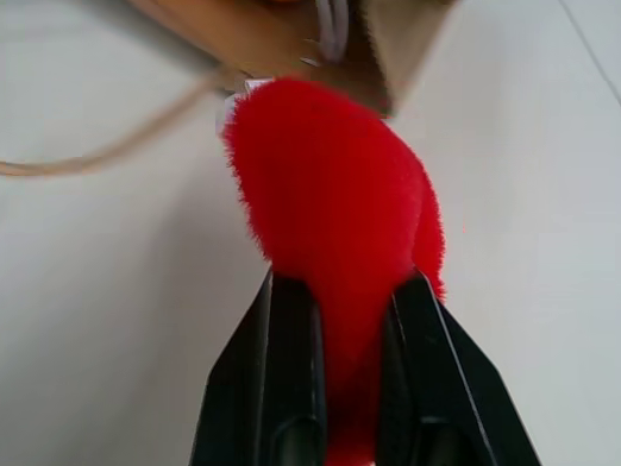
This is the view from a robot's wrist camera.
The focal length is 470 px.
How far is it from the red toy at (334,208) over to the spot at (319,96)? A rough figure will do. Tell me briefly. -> Around 3 cm, point to point.
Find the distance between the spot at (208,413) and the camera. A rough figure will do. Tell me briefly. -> 6 cm.
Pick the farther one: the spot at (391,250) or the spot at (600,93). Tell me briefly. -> The spot at (600,93) is further.
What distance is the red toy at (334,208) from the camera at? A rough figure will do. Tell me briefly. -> The depth is 7 cm.
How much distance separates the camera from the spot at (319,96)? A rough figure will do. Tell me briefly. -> Approximately 9 cm.
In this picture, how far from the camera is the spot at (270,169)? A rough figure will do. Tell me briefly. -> 8 cm.
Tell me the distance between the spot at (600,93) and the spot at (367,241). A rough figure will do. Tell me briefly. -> ~31 cm
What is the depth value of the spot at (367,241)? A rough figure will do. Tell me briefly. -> It's 7 cm away.
